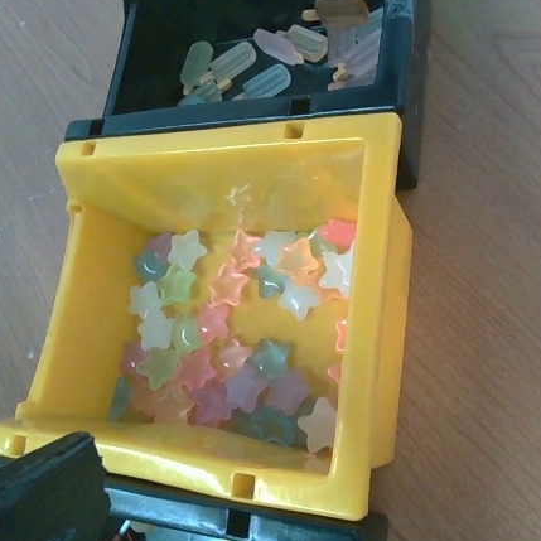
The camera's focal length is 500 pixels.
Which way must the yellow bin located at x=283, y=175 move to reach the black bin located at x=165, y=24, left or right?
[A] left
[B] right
[A]
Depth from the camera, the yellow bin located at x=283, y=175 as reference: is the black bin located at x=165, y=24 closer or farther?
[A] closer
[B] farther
[B]
